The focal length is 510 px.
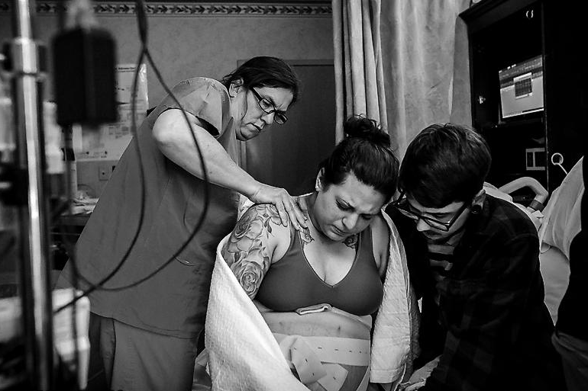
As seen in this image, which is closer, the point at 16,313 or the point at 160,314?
the point at 16,313

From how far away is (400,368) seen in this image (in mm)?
1392

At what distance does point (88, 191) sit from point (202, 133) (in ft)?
10.6

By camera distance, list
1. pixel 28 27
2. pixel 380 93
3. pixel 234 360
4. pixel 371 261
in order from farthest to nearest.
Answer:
pixel 380 93 > pixel 371 261 > pixel 234 360 > pixel 28 27

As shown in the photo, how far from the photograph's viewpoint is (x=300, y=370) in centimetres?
124

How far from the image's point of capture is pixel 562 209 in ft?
5.20

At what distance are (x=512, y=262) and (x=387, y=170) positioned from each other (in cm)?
38

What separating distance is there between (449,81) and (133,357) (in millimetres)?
1786

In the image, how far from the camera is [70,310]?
1.74 feet

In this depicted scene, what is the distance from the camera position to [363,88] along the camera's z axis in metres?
2.09

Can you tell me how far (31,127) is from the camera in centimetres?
44

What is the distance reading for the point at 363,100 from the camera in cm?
208

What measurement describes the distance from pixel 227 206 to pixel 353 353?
52 centimetres

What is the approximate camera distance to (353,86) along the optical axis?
209cm

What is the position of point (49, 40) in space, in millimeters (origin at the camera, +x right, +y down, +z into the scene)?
(-216, -137, 444)

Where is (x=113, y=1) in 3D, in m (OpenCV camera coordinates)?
(-1.50, -1.62, 4.16)

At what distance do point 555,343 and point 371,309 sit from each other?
29.9 inches

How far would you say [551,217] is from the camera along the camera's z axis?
1628 mm

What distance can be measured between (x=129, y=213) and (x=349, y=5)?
130 centimetres

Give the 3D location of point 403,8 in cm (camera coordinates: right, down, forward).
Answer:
(48, -82, 219)

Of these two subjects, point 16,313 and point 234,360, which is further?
point 234,360

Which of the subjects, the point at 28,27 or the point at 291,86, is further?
the point at 291,86

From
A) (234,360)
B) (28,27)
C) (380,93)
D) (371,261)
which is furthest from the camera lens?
(380,93)
